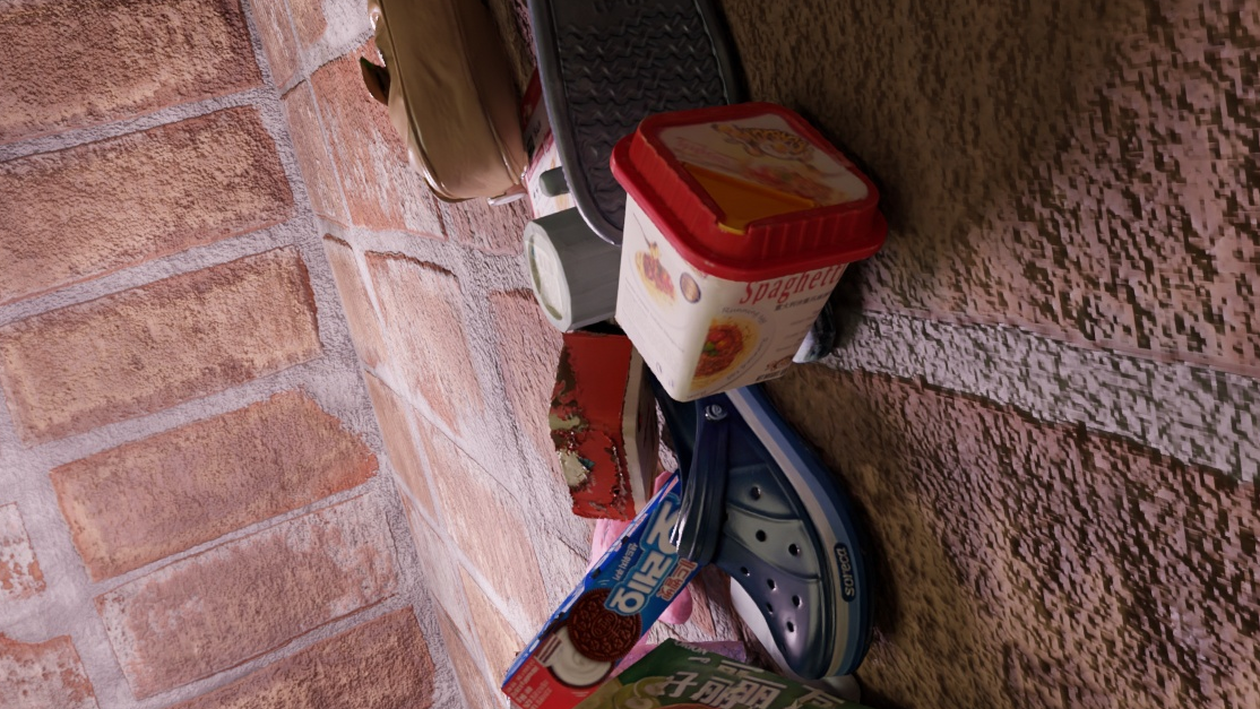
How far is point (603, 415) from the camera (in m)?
0.761
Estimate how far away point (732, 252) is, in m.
0.478
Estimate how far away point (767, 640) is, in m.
0.728
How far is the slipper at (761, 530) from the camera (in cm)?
66.8
